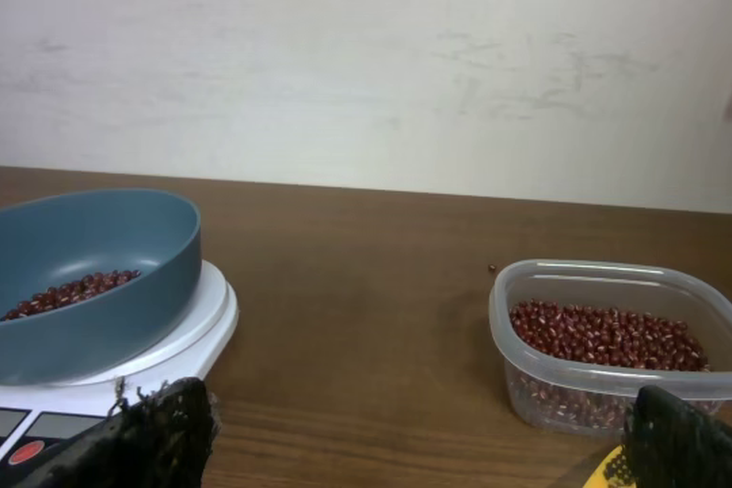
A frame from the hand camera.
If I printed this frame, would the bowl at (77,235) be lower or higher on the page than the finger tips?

Higher.

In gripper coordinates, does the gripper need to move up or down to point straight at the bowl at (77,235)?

down

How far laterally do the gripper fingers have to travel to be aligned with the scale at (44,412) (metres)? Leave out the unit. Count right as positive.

-0.229

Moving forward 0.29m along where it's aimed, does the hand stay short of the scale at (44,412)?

No.

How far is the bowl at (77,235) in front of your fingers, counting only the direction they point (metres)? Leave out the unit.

0.243

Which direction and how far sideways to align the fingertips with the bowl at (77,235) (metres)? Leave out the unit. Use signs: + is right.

-0.277

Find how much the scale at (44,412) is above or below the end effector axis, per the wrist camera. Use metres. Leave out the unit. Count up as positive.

-0.130

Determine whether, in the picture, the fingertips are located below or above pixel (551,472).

Above.

